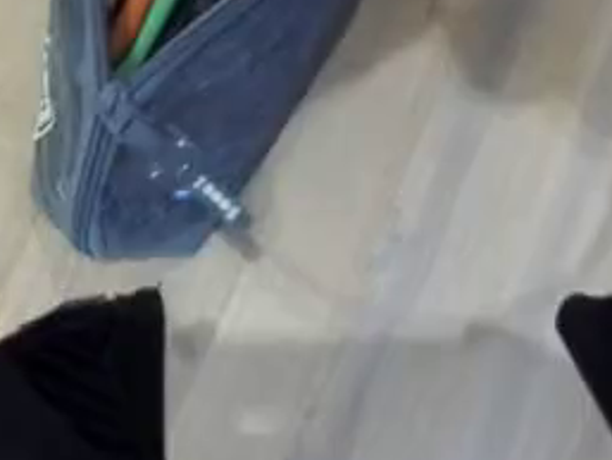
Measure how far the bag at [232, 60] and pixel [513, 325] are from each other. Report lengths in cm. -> 15.3
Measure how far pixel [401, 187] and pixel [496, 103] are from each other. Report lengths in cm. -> 5.3
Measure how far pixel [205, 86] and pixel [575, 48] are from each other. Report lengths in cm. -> 17.0
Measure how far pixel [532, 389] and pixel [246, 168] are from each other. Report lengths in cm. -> 13.9
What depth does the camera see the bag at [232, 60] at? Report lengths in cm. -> 29.6
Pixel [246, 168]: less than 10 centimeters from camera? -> Nope
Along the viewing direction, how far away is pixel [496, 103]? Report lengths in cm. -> 37.5
